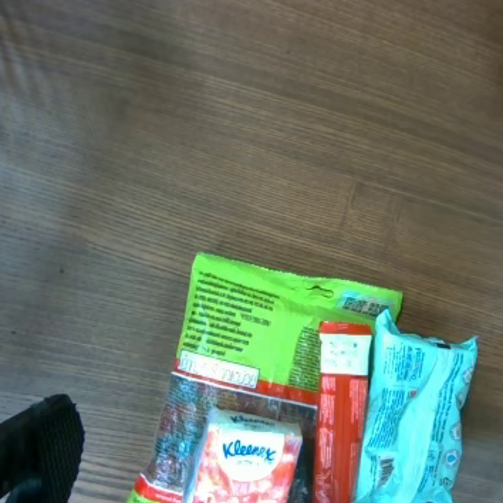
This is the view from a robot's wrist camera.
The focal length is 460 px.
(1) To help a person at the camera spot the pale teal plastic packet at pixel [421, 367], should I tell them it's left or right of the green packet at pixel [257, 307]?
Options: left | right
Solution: right
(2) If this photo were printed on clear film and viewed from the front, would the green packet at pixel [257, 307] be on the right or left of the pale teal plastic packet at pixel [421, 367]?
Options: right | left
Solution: left
